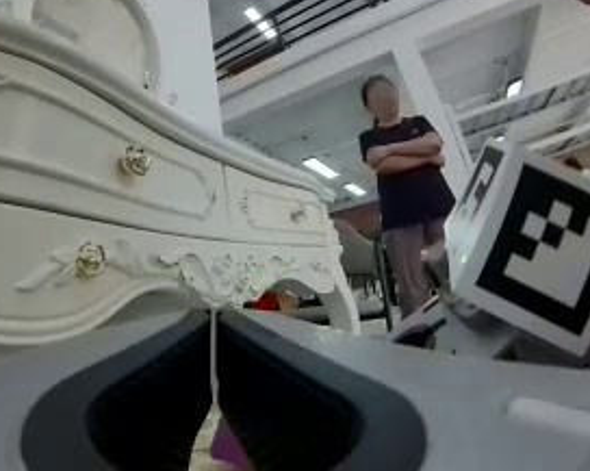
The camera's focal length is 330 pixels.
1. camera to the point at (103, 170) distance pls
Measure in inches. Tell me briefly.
Somewhere near 9.9 inches.
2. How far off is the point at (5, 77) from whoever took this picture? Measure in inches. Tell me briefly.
The depth is 6.3 inches.
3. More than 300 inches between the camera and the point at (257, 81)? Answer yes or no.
no
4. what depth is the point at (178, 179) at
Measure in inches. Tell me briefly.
14.7 inches from the camera.
